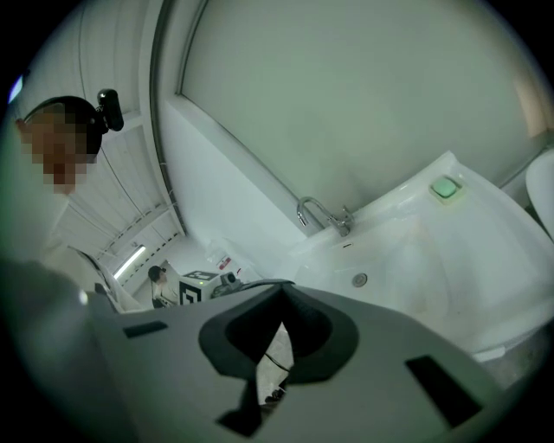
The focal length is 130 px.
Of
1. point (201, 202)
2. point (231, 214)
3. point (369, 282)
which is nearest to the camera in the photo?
point (369, 282)

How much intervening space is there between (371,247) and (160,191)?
3162mm

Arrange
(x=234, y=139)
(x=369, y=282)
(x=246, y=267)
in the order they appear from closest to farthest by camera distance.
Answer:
(x=369, y=282)
(x=234, y=139)
(x=246, y=267)

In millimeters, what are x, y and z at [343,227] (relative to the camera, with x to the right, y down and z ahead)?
(273, 30, 528)

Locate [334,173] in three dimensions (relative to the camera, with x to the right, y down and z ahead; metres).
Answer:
(0.277, -0.237, 0.612)

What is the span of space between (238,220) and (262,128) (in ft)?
2.545

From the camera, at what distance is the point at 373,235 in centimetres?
42.0

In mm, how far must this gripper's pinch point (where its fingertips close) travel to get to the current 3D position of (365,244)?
489

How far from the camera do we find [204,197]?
1.310 meters

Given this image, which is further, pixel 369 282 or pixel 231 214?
pixel 231 214

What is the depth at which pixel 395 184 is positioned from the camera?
0.467 metres

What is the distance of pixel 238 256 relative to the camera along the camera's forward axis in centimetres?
175.6

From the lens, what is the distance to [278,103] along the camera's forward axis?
53.1 centimetres

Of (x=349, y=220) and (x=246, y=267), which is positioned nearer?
(x=349, y=220)

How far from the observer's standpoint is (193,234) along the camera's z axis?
328.9 centimetres

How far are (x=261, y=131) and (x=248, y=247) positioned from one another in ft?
3.700

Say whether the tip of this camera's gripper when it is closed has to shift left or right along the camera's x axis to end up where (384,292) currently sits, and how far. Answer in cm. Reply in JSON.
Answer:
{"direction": "right", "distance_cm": 35.5}

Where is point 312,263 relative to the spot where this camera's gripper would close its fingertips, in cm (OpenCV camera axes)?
(18.3, 18.4, 57.4)

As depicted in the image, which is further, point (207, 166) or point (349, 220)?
point (207, 166)

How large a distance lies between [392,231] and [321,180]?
0.433m

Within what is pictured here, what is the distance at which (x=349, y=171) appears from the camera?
564 mm

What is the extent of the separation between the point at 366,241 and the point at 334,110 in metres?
0.564

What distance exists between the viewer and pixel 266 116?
23.94 inches

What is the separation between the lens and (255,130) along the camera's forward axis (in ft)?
2.279

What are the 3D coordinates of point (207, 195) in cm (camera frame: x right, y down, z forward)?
(-75.6, -25.2, 124.2)

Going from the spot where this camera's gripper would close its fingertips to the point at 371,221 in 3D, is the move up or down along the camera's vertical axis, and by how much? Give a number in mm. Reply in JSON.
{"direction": "up", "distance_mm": 46}

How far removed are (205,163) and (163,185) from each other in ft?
5.323
